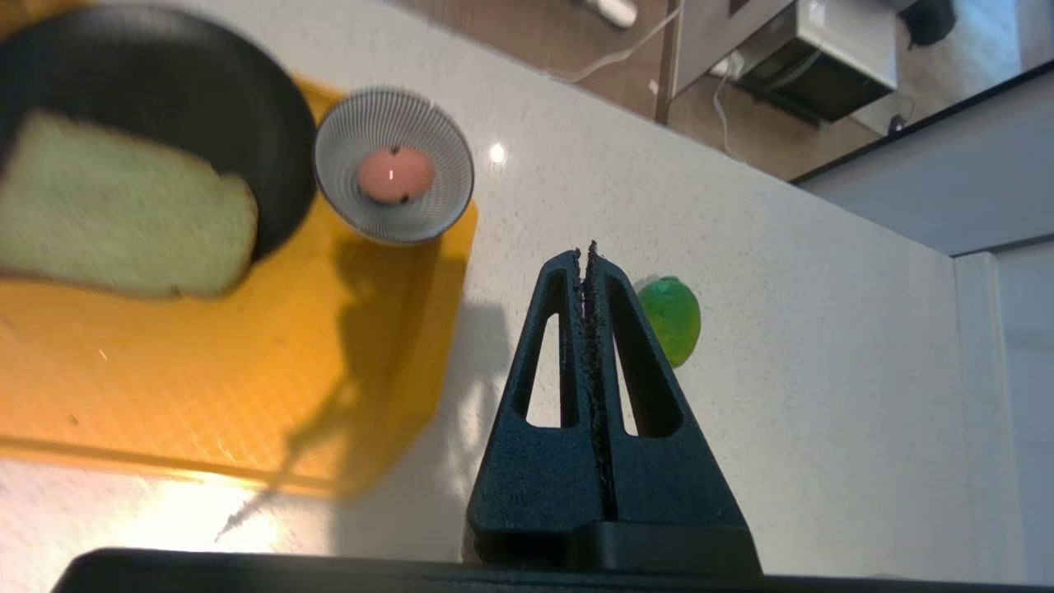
gripper aperture needed for the egg @ (397, 170)? Around 5.6 cm
How far is the egg @ (397, 170) to the lime @ (668, 299)? Around 25.2 cm
checking depth order, the pale green bread @ (126, 221) or the lime @ (668, 299) nearer the camera? The pale green bread
